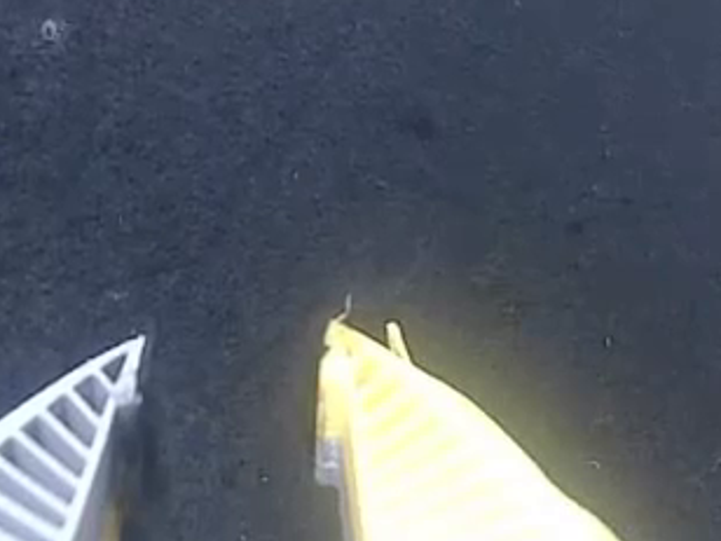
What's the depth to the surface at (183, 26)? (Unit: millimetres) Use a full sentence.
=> The distance between the lens and the surface at (183, 26) is 309mm.
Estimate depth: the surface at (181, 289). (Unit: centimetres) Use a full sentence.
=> The estimated depth of the surface at (181, 289) from the camera is 25.1cm.
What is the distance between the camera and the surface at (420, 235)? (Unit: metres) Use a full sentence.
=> The distance from the camera to the surface at (420, 235) is 0.284m.
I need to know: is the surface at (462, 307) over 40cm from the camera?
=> no
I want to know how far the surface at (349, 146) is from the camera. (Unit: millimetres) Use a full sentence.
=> Looking through the camera, the surface at (349, 146) is about 296mm away.
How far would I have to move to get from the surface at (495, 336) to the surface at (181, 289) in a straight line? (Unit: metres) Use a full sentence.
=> The distance from the surface at (495, 336) to the surface at (181, 289) is 0.079m.
